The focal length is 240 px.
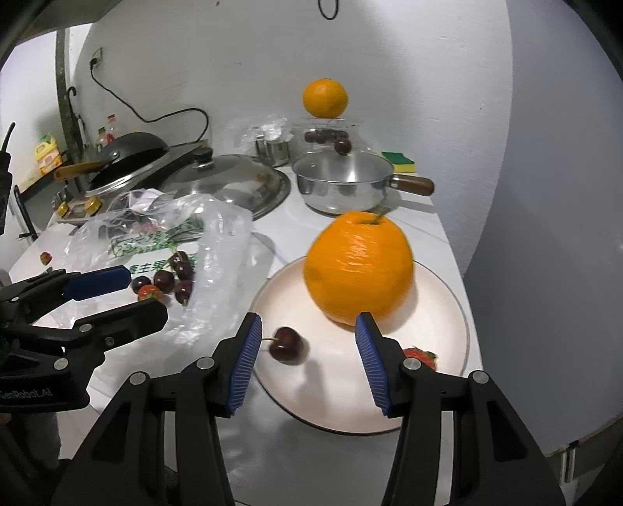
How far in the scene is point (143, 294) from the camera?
0.220 meters

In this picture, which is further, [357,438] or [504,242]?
[504,242]

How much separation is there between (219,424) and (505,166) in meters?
0.573

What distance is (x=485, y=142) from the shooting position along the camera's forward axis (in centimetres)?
47.0

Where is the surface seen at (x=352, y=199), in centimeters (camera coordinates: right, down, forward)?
(6.4, -8.1, 33.6)

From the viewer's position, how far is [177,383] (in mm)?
61

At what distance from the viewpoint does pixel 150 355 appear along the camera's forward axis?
0.192 m

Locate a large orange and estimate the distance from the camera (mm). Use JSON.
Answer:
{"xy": [358, 269], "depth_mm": 159}

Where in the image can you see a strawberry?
[422, 356]

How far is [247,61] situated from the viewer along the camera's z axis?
0.484 meters

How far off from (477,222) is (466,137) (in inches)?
10.97

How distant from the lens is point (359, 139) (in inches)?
22.65

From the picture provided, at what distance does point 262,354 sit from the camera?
17.5 cm

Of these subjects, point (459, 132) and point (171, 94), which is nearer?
point (459, 132)

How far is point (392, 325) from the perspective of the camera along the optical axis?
205 mm

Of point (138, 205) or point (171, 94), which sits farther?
point (171, 94)

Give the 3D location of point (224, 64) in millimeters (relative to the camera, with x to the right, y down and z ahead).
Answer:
(-239, -548, 493)

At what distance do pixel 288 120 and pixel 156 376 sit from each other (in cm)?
55.9

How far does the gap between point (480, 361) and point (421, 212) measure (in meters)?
0.272
